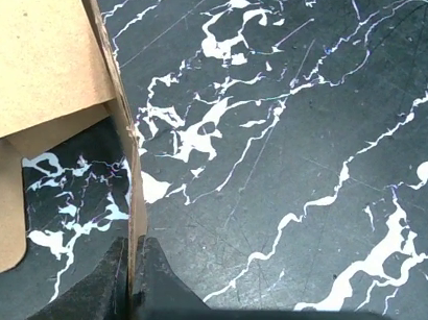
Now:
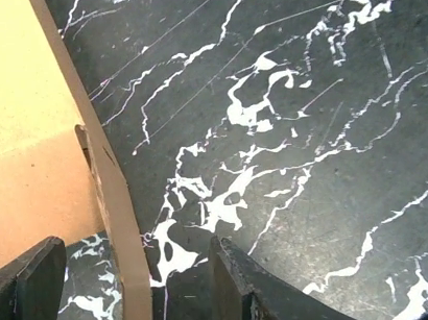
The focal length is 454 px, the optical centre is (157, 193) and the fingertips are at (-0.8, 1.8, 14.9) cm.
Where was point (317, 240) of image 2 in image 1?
[295, 170]
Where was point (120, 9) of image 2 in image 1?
out of view
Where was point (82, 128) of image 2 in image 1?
out of view
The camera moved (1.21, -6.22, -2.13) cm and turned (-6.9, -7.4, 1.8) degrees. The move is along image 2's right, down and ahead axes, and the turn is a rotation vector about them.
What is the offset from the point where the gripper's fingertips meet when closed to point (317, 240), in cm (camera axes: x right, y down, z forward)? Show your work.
In image 1: (295, 170)
Lens distortion: small
Without the rotation = (295, 170) rotated by (6.9, 7.4, -1.8) degrees = (363, 106)
Disparity in y = 106 − 240 = -134 px
Pixels from centre = 106 − 193 = -87 px
Depth = (focal length × move down − pixels from centre × move ahead) ÷ disparity = (454 × (-6.22) − (-87) × (-2.13)) ÷ (-134) = (-2823.88 − 185.31) ÷ (-134) = -3009.19 ÷ (-134) = 22.5 cm
Right of the camera = (x − centre x) × depth ÷ focal length = (317 − 157) × 22.5 ÷ 454 = 7.9 cm
Down from the camera = (y − centre y) × depth ÷ focal length = (240 − 193) × 22.5 ÷ 454 = 2.3 cm
From the fingertips = (right, down, depth) − fingertips = (7.9, 2.3, 22.5) − (-0.8, 1.8, 14.9) = (8.7, 0.5, 7.6) cm
Is that point where the fingertips would close? no
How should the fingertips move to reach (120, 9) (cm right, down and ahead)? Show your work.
In image 1: out of view, so can't triangulate
Depth by eye ≈ 25.9 cm
Right of the camera = (x − centre x) × depth ÷ focal length = (120 − 157) × 25.9 ÷ 454 = -2.1 cm
Down from the camera = (y − centre y) × depth ÷ focal length = (9 − 193) × 25.9 ÷ 454 = -10.5 cm
From the fingertips = (right, down, depth) − fingertips = (-2.1, -10.5, 25.9) − (-0.8, 1.8, 14.9) = (-1.3, -12.3, 11.0) cm
Is that point where the fingertips would close? no
